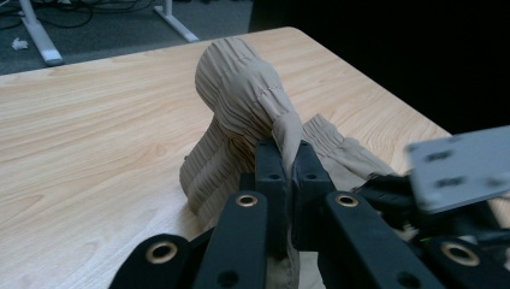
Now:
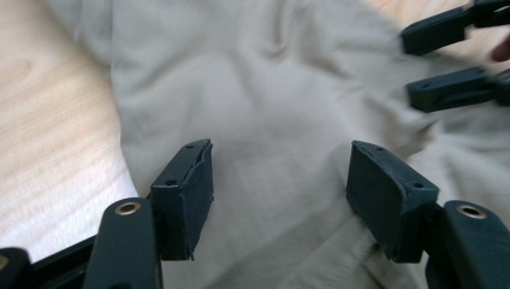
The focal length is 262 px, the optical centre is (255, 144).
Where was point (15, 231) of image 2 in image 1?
out of view
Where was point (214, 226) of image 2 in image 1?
out of view
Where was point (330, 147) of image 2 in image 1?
out of view
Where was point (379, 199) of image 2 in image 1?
on the gripper
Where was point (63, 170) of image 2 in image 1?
out of view
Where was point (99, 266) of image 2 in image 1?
on the gripper
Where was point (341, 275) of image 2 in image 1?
out of view
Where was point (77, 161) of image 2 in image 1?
out of view
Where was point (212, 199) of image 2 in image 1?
out of view
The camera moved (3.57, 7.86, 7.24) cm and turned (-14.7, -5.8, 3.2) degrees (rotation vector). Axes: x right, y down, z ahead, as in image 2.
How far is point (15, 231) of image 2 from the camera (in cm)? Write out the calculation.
In image 1: out of view, so can't triangulate
Depth by eye: about 11.6 cm
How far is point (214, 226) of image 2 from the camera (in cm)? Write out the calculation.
In image 1: out of view, so can't triangulate
Depth by eye: about 10.5 cm
